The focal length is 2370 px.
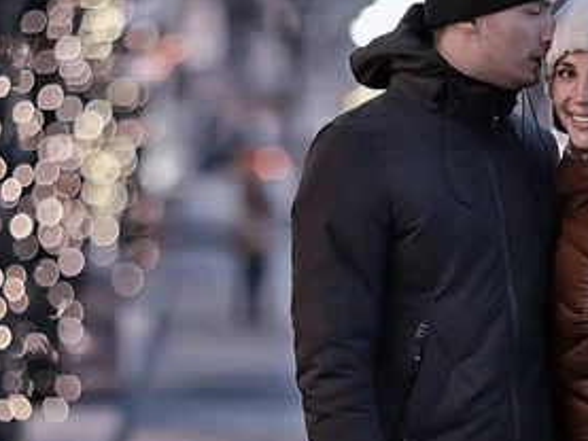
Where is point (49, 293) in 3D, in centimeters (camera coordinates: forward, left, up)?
(1436, 148, -44)

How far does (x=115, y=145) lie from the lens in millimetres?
23569

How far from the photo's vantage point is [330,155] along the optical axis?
183 inches

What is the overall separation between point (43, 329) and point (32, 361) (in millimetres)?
1191

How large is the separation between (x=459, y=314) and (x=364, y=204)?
292 mm

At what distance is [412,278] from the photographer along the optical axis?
4678 mm

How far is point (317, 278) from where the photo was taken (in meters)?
4.61

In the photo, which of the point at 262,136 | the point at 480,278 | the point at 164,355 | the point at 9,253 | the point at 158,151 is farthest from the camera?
the point at 158,151

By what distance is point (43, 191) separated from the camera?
46.3 ft

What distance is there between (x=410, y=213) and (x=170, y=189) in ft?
149

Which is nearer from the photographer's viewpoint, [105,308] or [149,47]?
[105,308]

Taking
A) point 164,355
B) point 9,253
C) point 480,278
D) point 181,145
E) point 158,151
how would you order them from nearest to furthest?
point 480,278, point 9,253, point 164,355, point 158,151, point 181,145

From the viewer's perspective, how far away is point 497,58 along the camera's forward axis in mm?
4724

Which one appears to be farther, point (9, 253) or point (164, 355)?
point (164, 355)

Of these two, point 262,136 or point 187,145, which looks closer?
point 262,136

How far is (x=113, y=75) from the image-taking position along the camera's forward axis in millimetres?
21085

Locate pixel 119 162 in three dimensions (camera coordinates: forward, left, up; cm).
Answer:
(2375, 175, 59)

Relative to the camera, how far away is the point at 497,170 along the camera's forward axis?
4746 millimetres

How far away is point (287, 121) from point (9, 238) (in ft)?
203

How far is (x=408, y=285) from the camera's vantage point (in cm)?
469

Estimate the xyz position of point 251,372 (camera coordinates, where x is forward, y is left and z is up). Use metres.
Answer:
(20.42, 0.37, -1.31)

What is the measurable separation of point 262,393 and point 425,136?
14.0 metres

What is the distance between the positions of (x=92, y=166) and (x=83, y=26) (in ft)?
12.3
